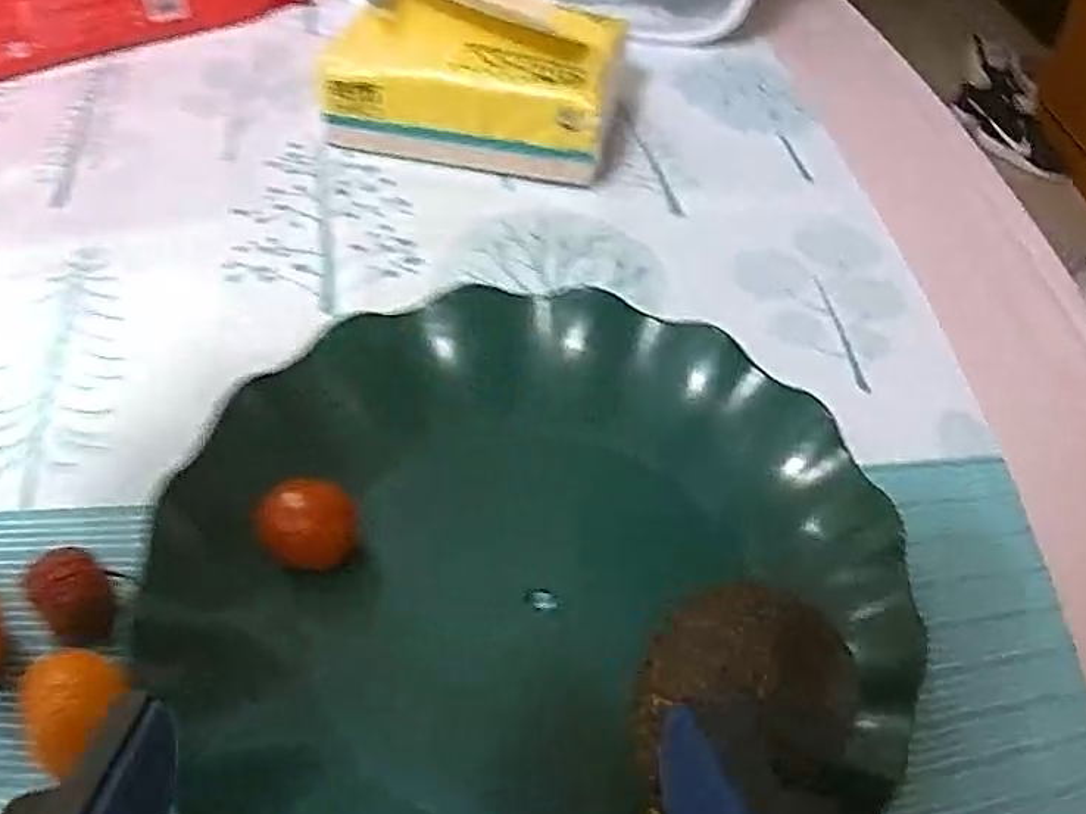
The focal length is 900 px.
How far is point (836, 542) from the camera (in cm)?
26.6
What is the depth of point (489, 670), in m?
0.261
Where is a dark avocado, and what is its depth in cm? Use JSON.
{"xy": [754, 658], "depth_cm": 20.4}
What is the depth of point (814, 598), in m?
0.261
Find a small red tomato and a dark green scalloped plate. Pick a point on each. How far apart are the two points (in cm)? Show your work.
Small red tomato: pixel (308, 526), depth ≈ 27.0 cm
Dark green scalloped plate: pixel (533, 754), depth ≈ 24.6 cm
Offset across the image ≈ 9.2 cm
Depth offset = 27.0 - 24.6 = 2.4 cm
Straight-line distance = √(offset across the image² + depth offset²) = √(9.2² + 2.4²) = 9.5 cm
